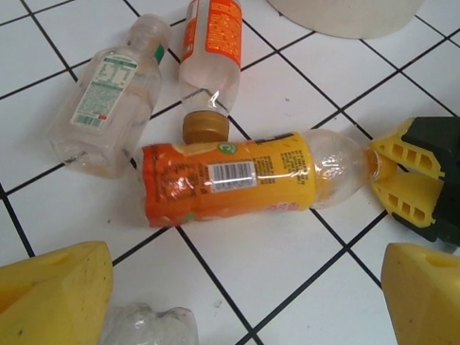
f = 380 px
Query: From the camera's view, is the orange-labelled bottle located at column 210, row 47 to the left of my hand?
Result: yes
Query: In the photo, compared with the orange-labelled bottle located at column 210, row 47, is the orange bottle located at column 235, row 179 down or up?
Result: down
Query: Would the fingertips end up beyond the orange-labelled bottle located at column 210, row 47 if the gripper moved forward exactly 6 inches?
Result: no
